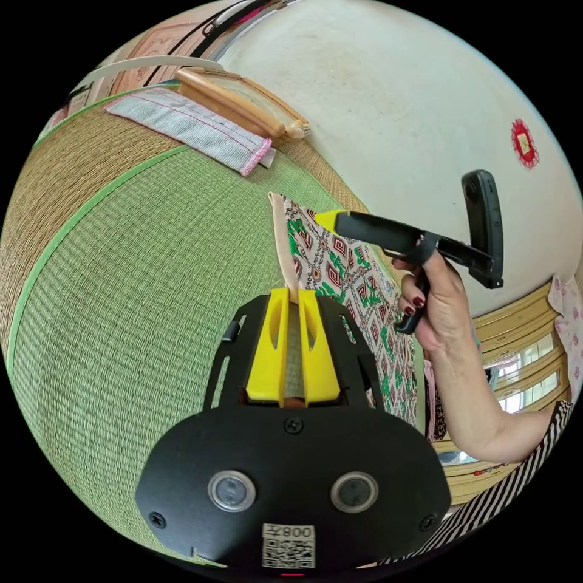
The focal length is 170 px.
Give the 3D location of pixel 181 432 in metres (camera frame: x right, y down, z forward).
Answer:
(-0.040, 0.047, 0.040)

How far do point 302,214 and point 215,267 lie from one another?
0.566 feet

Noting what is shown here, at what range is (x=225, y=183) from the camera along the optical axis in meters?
0.17

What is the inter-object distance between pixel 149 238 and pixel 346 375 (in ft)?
0.53

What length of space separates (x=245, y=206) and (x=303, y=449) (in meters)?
0.21

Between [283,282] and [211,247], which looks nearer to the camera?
[211,247]

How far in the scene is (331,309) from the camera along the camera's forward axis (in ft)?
0.34

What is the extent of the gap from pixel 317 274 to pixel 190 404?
0.643 feet

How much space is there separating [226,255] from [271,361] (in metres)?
0.11

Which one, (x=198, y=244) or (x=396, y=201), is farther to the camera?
(x=396, y=201)

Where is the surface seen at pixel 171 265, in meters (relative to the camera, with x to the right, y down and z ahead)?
(-0.095, -0.025, 0.110)

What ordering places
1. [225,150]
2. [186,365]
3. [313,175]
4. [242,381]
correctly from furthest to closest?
[313,175] → [225,150] → [186,365] → [242,381]

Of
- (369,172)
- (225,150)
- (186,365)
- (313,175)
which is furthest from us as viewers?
(369,172)

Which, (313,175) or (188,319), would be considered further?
(313,175)

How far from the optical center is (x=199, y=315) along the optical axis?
0.12 meters

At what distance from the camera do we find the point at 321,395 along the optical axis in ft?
0.20

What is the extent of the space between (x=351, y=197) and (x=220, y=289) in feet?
1.82

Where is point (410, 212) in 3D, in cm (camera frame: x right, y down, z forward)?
(49.2, -36.2, 57.6)

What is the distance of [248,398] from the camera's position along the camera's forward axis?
63mm

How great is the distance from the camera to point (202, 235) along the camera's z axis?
5.26 inches

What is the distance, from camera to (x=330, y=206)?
1.093 feet

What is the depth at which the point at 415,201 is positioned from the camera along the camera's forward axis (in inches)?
20.84

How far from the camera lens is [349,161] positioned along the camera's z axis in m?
0.49
